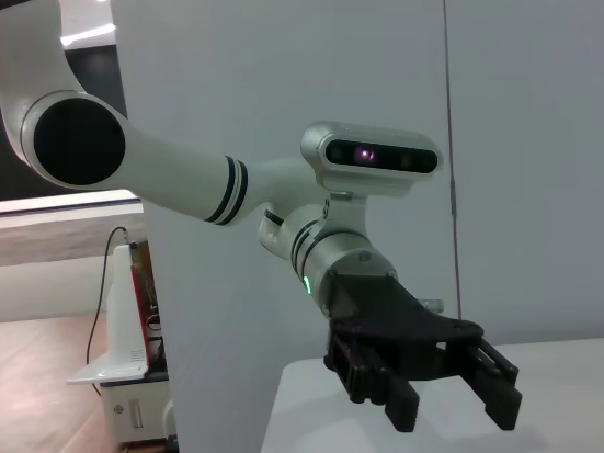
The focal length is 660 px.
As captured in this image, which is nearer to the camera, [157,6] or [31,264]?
[157,6]

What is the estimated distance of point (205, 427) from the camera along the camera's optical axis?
883 mm

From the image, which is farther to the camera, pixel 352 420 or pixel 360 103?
pixel 360 103

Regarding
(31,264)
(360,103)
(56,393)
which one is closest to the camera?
(360,103)

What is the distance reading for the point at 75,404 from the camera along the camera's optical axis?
270.8 centimetres

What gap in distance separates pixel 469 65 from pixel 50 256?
17.240ft

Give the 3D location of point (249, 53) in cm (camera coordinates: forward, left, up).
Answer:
(78.8, 6.1, 20.3)

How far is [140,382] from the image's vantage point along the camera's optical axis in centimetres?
225.3

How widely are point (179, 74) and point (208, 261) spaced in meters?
0.23

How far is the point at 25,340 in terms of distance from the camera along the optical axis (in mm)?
3635

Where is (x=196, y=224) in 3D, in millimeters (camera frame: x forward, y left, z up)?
(834, 131, 3)

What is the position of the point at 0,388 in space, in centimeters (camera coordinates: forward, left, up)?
(297.7, 132.8, -71.7)

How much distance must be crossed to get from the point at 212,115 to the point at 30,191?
5.76 metres

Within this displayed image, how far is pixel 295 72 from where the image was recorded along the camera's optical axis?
2.591ft

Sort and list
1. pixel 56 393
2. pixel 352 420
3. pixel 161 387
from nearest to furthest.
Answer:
1. pixel 352 420
2. pixel 161 387
3. pixel 56 393

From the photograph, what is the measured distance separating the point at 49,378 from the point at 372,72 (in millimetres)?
2688

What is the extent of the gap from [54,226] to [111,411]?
4562mm

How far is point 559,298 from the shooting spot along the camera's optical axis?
2.705 feet

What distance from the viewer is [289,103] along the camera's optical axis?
0.80 meters

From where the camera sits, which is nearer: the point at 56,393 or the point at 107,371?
the point at 107,371

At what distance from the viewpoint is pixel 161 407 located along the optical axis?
2.27 meters

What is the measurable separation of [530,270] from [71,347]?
3.05 m

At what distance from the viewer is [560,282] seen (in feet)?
2.69
